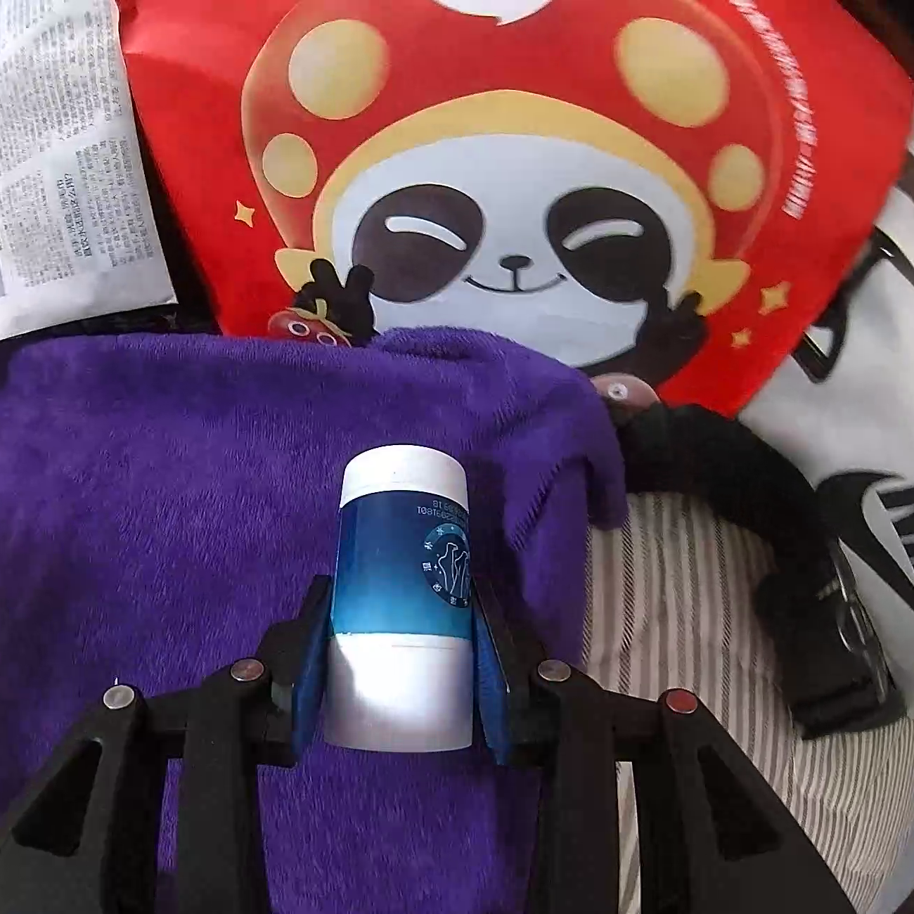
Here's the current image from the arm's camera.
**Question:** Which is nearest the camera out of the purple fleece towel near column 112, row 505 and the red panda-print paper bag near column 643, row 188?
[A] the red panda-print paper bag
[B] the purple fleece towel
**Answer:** A

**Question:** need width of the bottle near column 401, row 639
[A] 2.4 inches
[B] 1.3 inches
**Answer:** B

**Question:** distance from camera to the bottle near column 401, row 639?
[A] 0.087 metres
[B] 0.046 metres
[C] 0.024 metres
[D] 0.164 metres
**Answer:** A

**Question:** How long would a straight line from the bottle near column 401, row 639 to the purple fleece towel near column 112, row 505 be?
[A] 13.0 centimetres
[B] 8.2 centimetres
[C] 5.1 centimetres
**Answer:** A

